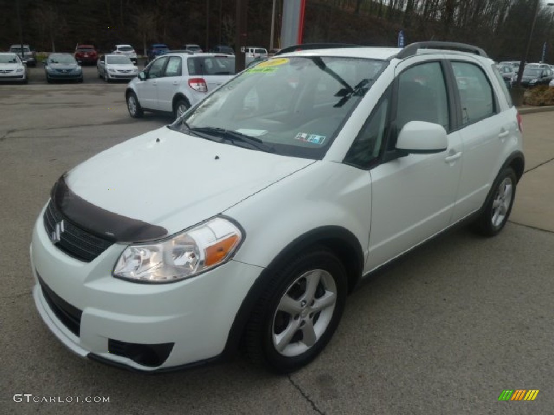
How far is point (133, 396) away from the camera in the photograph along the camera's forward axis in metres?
2.27

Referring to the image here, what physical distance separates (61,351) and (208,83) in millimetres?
8130

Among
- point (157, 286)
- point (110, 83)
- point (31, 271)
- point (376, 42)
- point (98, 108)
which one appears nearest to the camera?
point (157, 286)

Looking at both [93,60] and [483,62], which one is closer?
[483,62]

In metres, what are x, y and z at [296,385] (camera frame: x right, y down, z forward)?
(0.10, 0.93, 2.39)

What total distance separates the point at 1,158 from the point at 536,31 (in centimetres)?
5506

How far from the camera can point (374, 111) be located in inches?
105

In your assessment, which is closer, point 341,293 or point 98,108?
point 341,293

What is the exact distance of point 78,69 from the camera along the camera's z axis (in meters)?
24.2

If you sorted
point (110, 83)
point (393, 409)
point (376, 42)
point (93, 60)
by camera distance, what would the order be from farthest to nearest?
point (376, 42)
point (93, 60)
point (110, 83)
point (393, 409)

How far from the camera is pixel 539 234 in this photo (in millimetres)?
4594

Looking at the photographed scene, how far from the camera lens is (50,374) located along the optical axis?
239 centimetres

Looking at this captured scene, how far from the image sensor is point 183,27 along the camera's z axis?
67.6m

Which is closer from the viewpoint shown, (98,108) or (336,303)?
(336,303)

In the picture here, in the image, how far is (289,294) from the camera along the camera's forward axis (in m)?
2.38

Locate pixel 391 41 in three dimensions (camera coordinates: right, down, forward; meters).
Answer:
(14.27, -20.66, 57.00)

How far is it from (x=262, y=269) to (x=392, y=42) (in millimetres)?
59963

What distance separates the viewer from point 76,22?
206 feet

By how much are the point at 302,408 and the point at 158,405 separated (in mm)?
694

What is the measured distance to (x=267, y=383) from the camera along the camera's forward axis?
2.38 metres

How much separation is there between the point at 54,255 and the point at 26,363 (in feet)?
2.42

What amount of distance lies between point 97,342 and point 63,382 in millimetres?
546

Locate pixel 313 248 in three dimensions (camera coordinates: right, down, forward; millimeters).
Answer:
(185, 207, 2328)
